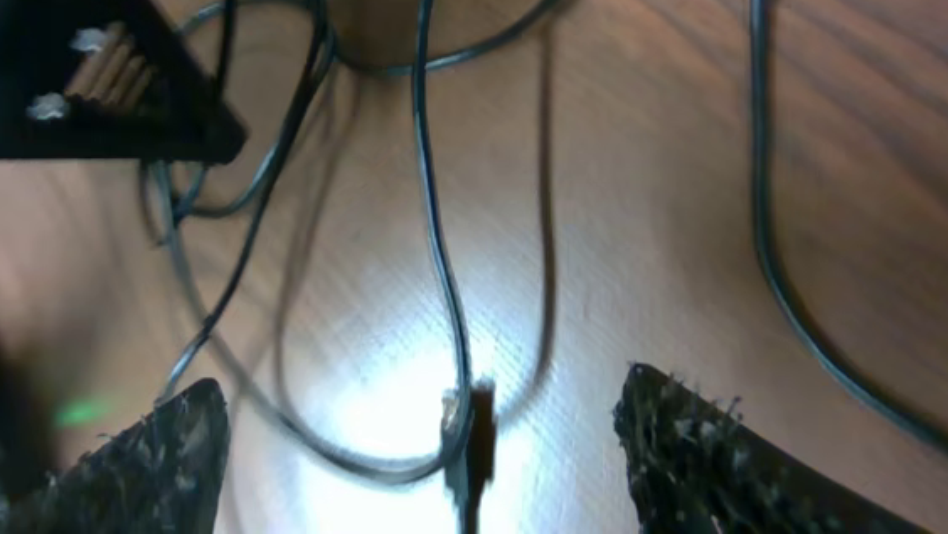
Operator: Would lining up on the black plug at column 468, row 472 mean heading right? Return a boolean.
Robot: true
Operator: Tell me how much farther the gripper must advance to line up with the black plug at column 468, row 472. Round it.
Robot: That'd be 8 centimeters.
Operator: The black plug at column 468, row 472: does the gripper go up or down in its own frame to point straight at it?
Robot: Go down.
